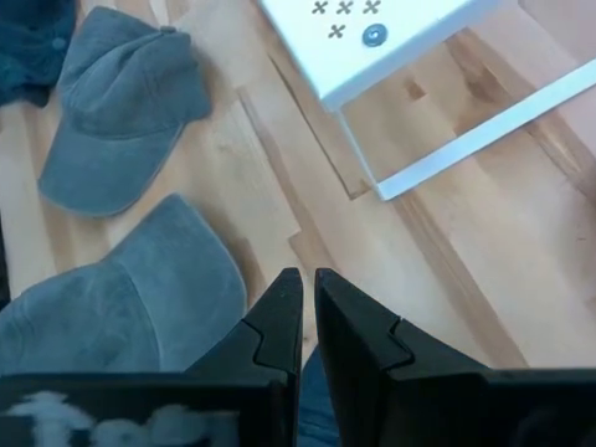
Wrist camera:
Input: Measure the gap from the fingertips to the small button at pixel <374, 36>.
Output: Approximately 3.9 inches.
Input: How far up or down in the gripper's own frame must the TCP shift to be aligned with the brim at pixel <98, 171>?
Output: The gripper's vertical error to the brim at pixel <98, 171>, expressed in its own frame, is 1.4 inches down.
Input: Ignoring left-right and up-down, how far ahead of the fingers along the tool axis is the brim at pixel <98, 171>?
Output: 11.0 inches ahead.
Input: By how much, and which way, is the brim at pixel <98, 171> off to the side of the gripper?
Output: 7.1 inches to the left, more or less.
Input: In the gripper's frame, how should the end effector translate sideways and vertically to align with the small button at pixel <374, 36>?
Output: Shift 1.0 inches to the right and 2.6 inches up.
